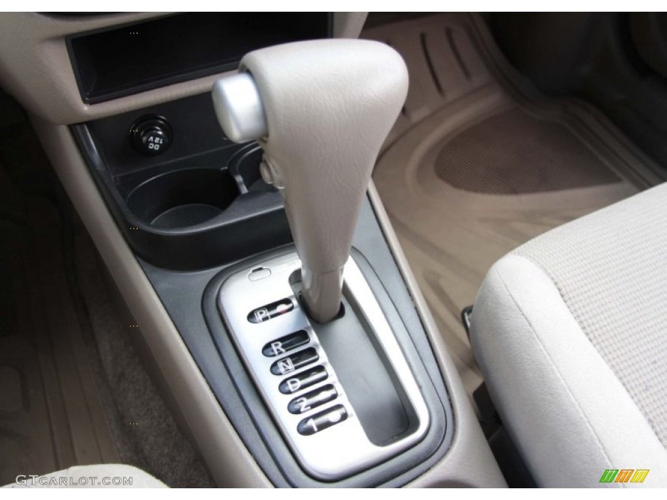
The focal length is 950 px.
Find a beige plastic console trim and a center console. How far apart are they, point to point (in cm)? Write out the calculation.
Beige plastic console trim: pixel (154, 321), depth ≈ 66.4 cm
Center console: pixel (256, 260), depth ≈ 68.9 cm
Gap across the image ≈ 8.1 cm
Depth gap = 68.9 − 66.4 = 2.5 cm
Total distance = √(gap across the image² + depth gap²) = √(8.1² + 2.5²) = 8.5 cm
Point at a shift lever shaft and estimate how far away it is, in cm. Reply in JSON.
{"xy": [316, 141], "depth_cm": 49.2}
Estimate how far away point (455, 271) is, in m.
0.943
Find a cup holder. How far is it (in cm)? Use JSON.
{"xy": [183, 197], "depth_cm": 73.3}
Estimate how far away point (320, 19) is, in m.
0.688
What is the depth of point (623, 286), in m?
0.645
